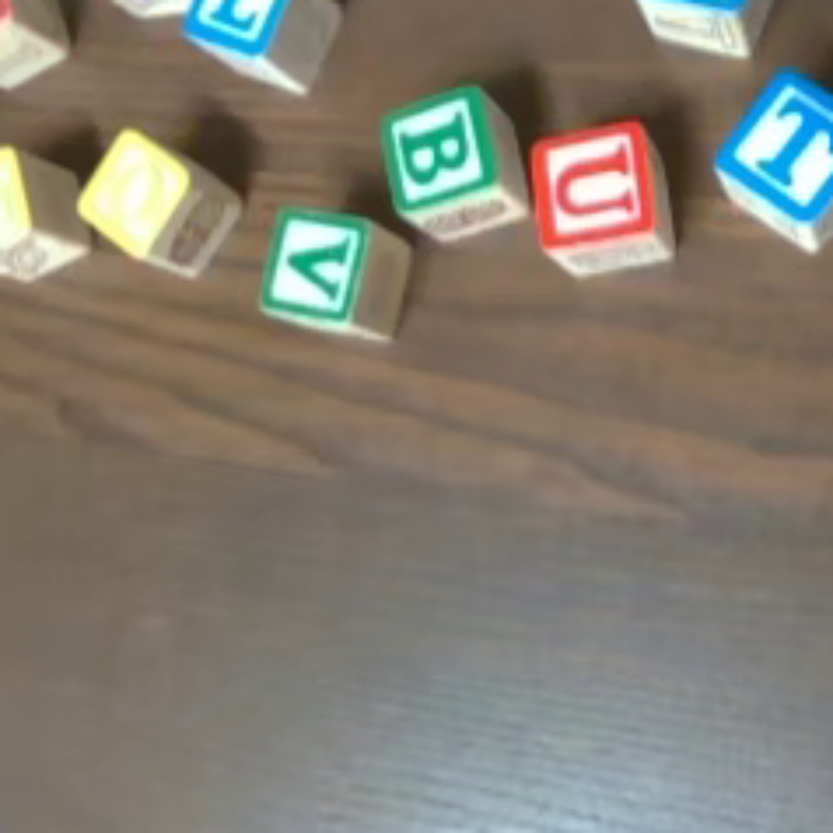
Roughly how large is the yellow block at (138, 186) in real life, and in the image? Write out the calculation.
Actual size ~ 2.9 cm
Edge pixels: (107, 235), (160, 152)
Size in the image = sqrt((160 - 107)**2 + (235 - 152)**2) = 98 px
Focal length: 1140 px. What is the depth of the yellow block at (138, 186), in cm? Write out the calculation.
Distance from the camera = focal length * actual size / size in the image = 1140 * 2.9 / 98 = 33.7 cm
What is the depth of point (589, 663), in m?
0.308
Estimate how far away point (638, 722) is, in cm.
30.3
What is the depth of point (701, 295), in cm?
31.1
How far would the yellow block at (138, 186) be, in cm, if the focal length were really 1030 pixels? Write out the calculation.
Distance from the camera = focal length * actual size / size in the image = 1030 * 2.9 / 98 = 30.5 cm
